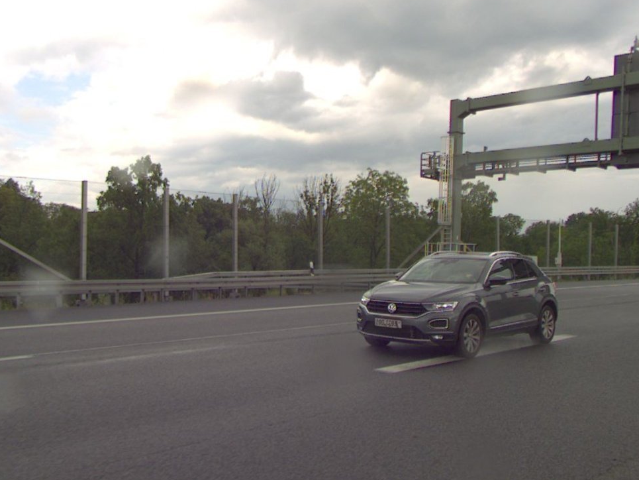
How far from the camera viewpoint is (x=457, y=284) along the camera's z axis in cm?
1052

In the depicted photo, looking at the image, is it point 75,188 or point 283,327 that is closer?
point 283,327

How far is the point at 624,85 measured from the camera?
36.1 metres

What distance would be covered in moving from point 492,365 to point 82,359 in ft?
18.1

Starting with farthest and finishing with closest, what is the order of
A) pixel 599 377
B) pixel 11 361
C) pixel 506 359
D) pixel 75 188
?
pixel 75 188, pixel 506 359, pixel 599 377, pixel 11 361

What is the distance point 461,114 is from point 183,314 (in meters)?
28.9

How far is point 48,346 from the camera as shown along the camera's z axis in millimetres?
9544

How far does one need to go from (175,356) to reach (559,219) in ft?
140

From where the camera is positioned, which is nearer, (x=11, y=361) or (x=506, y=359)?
(x=11, y=361)

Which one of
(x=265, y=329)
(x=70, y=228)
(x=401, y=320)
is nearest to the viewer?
(x=401, y=320)

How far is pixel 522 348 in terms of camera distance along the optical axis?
11.1m

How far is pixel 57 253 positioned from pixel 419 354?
47.5 metres

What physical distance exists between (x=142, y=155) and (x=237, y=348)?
54355mm

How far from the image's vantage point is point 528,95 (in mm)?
37922

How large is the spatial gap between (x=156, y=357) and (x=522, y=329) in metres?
5.95

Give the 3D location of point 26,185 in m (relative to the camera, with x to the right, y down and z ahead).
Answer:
(-28.58, -5.21, 60.54)

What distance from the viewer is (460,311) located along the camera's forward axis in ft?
33.0

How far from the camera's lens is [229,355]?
9.17 m

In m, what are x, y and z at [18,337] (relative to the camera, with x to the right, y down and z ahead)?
(-5.13, 1.61, 10.50)

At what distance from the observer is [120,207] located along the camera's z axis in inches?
2517

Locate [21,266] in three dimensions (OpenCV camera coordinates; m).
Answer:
(-28.81, 2.45, 59.83)

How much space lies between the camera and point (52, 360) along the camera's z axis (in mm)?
8299

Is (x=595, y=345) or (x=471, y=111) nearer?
(x=595, y=345)
